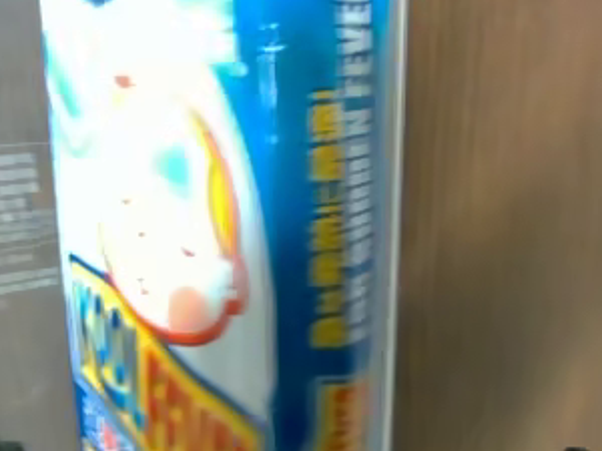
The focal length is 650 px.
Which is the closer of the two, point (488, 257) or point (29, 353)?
point (29, 353)

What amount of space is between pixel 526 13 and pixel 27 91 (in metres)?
0.183

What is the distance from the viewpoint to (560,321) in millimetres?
307

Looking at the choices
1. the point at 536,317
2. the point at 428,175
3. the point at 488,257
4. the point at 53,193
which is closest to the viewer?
the point at 53,193

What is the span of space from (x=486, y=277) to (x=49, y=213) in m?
0.178

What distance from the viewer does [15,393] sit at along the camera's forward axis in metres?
0.188

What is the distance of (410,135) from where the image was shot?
0.240 meters

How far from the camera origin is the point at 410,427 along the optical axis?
0.275 m

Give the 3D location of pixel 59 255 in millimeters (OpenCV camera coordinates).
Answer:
(-69, 9, 185)

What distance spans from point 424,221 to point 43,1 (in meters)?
0.152

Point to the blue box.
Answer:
(217,245)

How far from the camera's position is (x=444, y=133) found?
24.7 centimetres

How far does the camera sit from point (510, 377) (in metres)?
0.298

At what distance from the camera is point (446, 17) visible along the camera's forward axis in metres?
0.235

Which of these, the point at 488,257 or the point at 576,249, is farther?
the point at 576,249

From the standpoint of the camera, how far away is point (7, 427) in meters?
0.189

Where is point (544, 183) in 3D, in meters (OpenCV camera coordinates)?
(0.104, -0.018, 0.280)

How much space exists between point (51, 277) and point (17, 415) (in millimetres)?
44
